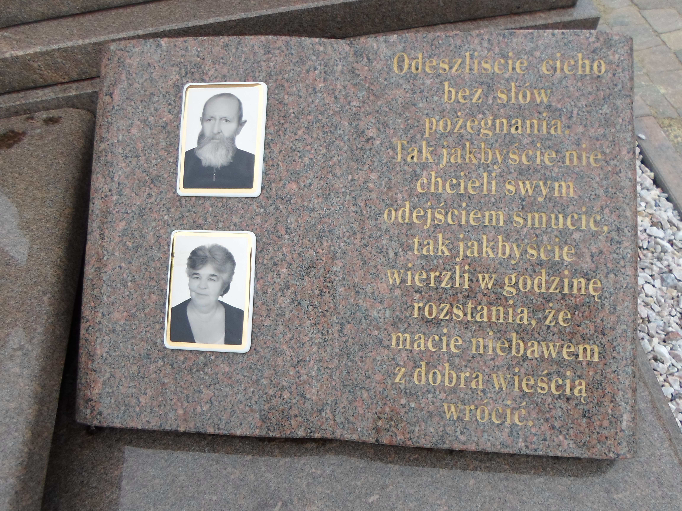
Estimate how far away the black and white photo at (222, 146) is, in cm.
50.4
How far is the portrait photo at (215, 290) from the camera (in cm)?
49.2
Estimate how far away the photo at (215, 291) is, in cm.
49.2
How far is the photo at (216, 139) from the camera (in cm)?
50.4
